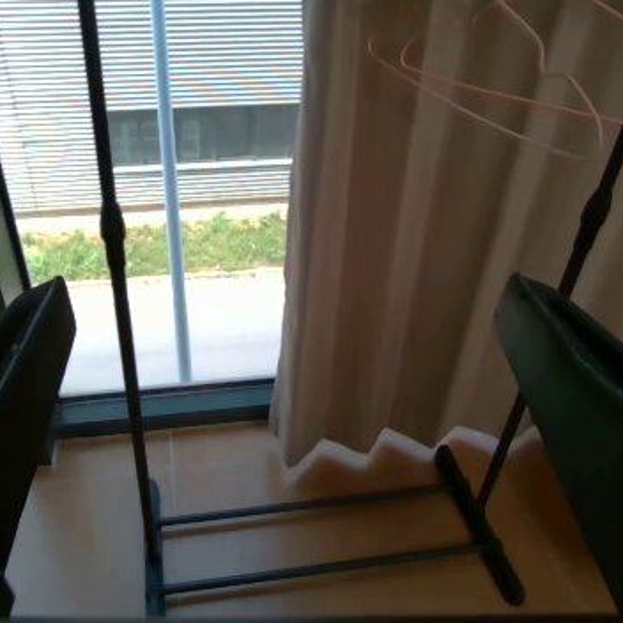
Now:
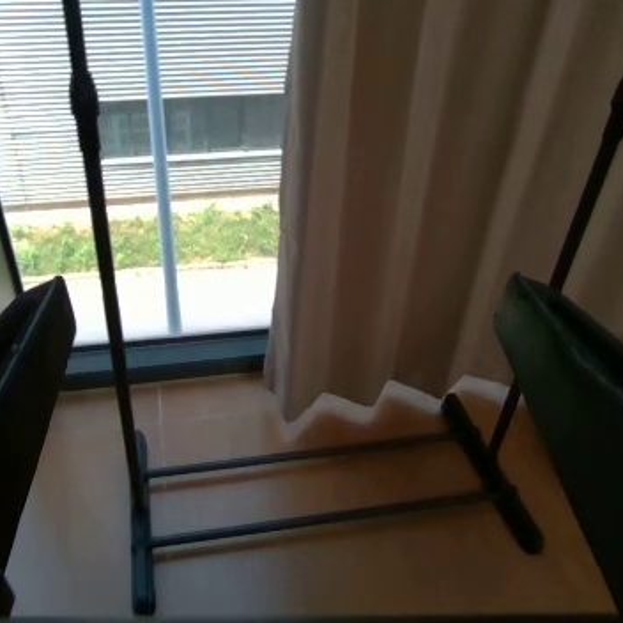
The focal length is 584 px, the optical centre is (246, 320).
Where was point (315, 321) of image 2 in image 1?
[319, 357]
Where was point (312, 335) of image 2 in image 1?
[315, 370]
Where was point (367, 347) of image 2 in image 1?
[366, 379]
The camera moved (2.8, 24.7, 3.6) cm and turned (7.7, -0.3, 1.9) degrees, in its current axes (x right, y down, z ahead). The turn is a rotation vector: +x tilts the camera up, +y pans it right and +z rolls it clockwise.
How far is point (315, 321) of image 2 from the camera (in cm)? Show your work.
In image 1: (319, 357)
Lens distortion: small
Corrected for the turn = (319, 357) rotated by (-7.7, 0.3, -1.9) degrees = (326, 434)
Parallax in y = 434 − 321 = 113 px
Pixels from centre = 434 − 320 = 114 px
Depth = (focal length × move down − pixels from centre × move ahead) ÷ parallax = (584 × 24.7 − 114 × 3.6) ÷ 113 = (14424.8 − 410.4) ÷ 113 = 14014.4 ÷ 113 = 124.0 cm
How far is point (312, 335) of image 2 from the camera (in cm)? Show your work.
In image 1: (315, 370)
Lens distortion: small
Corrected for the turn = (315, 370) rotated by (-7.7, 0.3, -1.9) degrees = (323, 448)
Parallax in y = 448 − 335 = 113 px
Pixels from centre = 448 − 320 = 128 px
Depth = (focal length × move down − pixels from centre × move ahead) ÷ parallax = (584 × 24.7 − 128 × 3.6) ÷ 113 = (14424.8 − 460.8) ÷ 113 = 13964 ÷ 113 = 123.6 cm
